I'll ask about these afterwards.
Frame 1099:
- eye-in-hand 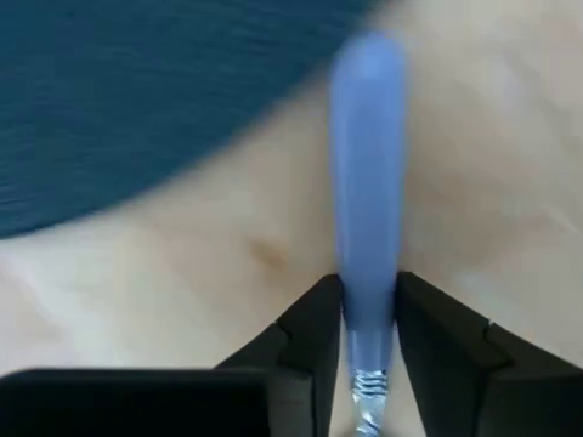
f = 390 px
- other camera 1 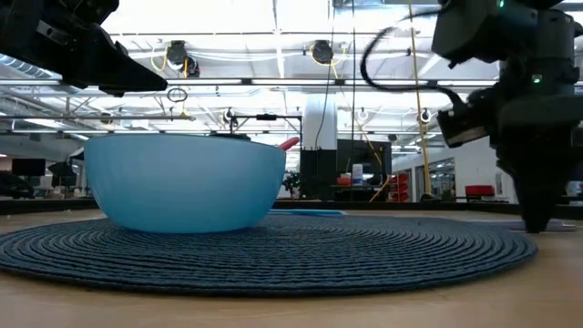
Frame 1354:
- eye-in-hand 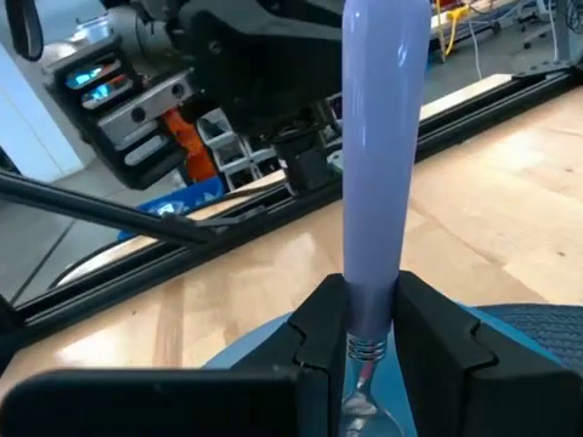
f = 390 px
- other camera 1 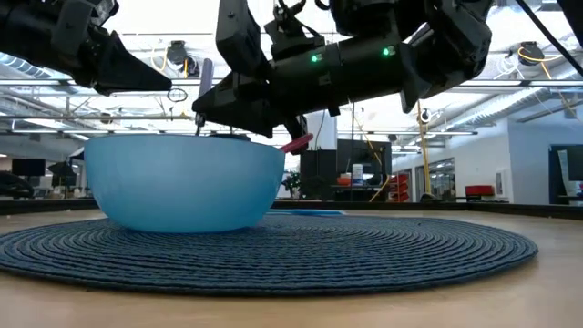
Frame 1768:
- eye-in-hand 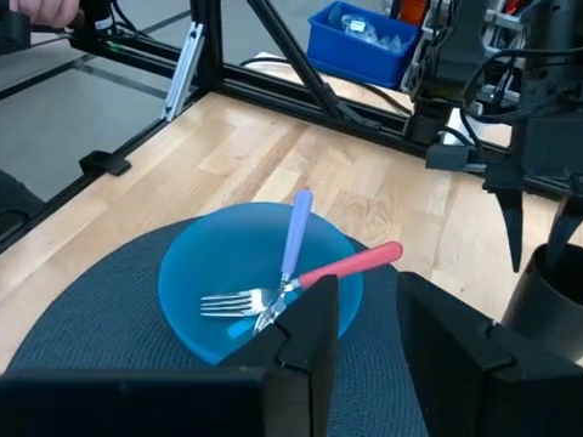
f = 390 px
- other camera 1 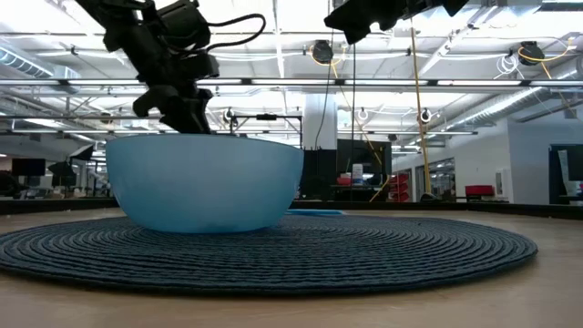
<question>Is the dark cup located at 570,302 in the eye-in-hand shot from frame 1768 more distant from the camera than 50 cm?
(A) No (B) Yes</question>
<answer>(A) No</answer>
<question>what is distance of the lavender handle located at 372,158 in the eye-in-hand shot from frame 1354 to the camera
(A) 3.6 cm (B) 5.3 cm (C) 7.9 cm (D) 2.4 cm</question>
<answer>(C) 7.9 cm</answer>
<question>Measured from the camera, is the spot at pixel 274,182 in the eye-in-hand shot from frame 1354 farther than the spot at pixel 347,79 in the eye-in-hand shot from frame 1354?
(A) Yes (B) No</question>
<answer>(A) Yes</answer>
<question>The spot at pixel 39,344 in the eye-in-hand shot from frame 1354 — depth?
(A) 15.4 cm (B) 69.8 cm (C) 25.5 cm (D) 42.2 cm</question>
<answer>(D) 42.2 cm</answer>
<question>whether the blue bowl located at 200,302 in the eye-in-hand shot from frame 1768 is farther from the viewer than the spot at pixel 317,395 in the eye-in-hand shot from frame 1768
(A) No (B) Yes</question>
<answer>(B) Yes</answer>
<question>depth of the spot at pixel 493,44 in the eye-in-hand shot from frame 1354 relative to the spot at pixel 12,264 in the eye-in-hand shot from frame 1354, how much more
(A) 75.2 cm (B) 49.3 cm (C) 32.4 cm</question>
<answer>(A) 75.2 cm</answer>
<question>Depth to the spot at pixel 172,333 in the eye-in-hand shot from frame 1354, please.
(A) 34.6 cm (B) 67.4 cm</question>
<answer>(A) 34.6 cm</answer>
